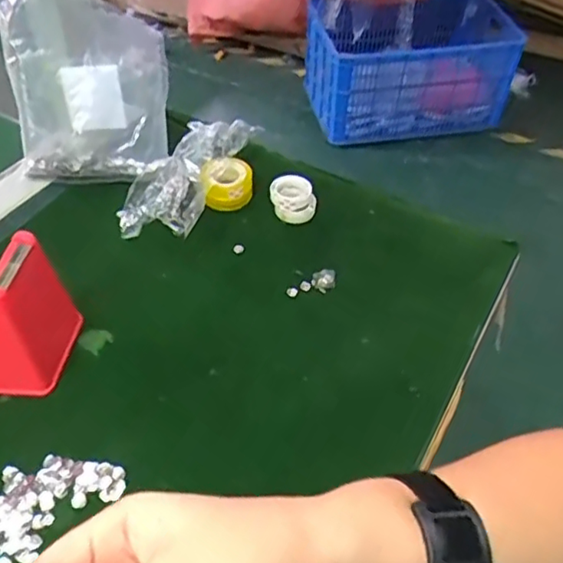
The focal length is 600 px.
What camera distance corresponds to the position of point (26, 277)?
1.208 feet

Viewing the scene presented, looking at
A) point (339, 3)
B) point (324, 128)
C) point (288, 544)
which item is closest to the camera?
point (288, 544)

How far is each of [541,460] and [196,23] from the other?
193.1 centimetres

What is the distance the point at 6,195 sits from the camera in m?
0.534

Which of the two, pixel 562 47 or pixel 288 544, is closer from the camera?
pixel 288 544

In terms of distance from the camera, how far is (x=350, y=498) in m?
0.278

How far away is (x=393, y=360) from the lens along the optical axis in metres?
0.436

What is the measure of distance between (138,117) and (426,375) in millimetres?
335

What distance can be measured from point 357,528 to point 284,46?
6.632ft

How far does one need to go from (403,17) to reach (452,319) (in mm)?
1403

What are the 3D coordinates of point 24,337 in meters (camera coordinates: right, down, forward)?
(-0.158, 0.035, 0.371)

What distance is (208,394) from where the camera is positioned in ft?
1.371

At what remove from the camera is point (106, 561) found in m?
0.247

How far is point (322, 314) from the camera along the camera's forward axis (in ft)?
1.521

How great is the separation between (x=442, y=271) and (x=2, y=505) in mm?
356

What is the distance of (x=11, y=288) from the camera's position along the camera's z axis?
35.4 centimetres

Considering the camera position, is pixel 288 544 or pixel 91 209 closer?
pixel 288 544

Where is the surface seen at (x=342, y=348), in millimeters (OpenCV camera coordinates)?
(45, 49, 444)

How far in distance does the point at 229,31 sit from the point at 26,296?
1826 mm

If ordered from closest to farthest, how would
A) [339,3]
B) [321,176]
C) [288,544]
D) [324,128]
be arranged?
1. [288,544]
2. [321,176]
3. [339,3]
4. [324,128]

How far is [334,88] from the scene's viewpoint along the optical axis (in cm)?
165.1

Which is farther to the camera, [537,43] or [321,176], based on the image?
[537,43]

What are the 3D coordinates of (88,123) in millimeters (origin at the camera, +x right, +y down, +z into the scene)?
(-170, -139, 532)
